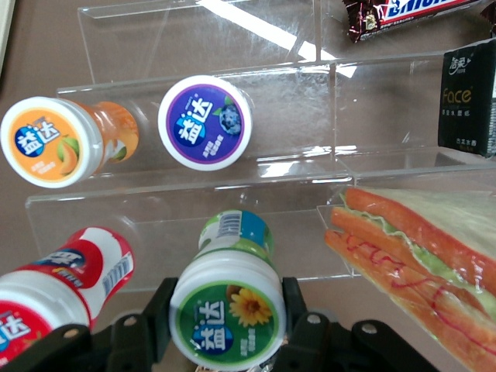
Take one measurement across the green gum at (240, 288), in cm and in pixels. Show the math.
Real size: about 5.0 cm
Opposite edges: (170, 303), (280, 281)
Size in the image = sqrt((280 - 170)^2 + (303 - 281)^2) = 112 px
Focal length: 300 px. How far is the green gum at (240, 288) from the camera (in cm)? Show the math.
Distance = focal length * real size / size in the image = 300 * 5.0 / 112 = 13.4 cm
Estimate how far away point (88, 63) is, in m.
0.329
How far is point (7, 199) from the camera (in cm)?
37.2
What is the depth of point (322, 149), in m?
0.340
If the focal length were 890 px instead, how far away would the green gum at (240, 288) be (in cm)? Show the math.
Distance = focal length * real size / size in the image = 890 * 5.0 / 112 = 39.7 cm
